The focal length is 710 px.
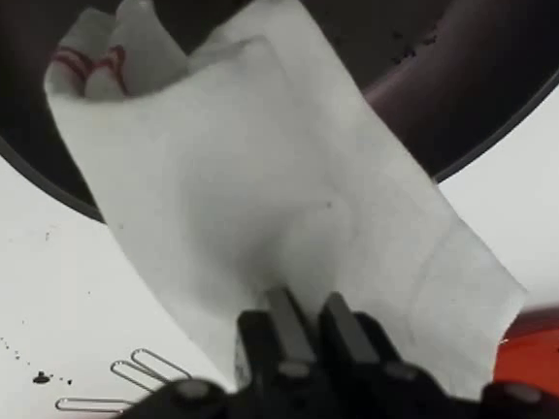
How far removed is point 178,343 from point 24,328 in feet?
0.391

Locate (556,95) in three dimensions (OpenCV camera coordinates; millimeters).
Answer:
(166, -69, 474)

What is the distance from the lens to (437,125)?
0.409 m

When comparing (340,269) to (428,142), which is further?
(428,142)

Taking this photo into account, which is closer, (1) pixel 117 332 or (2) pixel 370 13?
(2) pixel 370 13

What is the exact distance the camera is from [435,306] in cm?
17.4

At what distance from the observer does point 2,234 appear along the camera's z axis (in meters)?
0.434

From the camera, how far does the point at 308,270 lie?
6.59 inches

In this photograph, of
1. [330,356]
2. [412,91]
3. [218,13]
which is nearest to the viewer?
[330,356]

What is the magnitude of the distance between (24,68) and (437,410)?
0.289 metres

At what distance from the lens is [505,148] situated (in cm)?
49.5

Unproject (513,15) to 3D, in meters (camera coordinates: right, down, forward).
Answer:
(0.115, -0.097, 0.388)

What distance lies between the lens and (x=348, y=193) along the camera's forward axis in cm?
16.9

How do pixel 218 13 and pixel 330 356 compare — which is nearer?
pixel 330 356

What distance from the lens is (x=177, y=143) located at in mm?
161

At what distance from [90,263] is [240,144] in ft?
1.087

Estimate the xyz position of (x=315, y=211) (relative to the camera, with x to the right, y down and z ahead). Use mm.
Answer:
(8, 1, 167)

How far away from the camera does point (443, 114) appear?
0.409 m

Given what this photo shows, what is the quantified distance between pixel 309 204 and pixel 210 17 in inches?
9.06

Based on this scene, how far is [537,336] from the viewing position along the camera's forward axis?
63.1 centimetres

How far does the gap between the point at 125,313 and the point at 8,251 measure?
10.3cm

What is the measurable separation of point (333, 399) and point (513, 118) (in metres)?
0.297

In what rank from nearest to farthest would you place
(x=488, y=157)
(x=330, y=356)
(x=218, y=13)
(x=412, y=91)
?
(x=330, y=356), (x=218, y=13), (x=412, y=91), (x=488, y=157)
